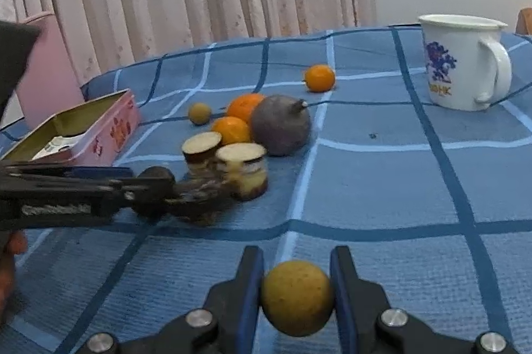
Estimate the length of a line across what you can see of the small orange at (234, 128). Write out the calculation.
True size ≈ 2.8 cm
Opposite edges: (215, 131), (248, 127)
Size in pixels = sqrt((248 - 215)^2 + (131 - 127)^2) = 33 px
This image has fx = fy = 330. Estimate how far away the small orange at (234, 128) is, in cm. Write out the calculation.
Depth = focal length * true size / size in pixels = 330 * 2.8 / 33 = 28.0 cm
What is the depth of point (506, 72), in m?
0.254
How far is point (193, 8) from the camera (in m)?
1.350
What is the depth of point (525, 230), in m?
0.156
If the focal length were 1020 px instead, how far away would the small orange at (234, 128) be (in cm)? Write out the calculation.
Depth = focal length * true size / size in pixels = 1020 * 2.8 / 33 = 86.5 cm
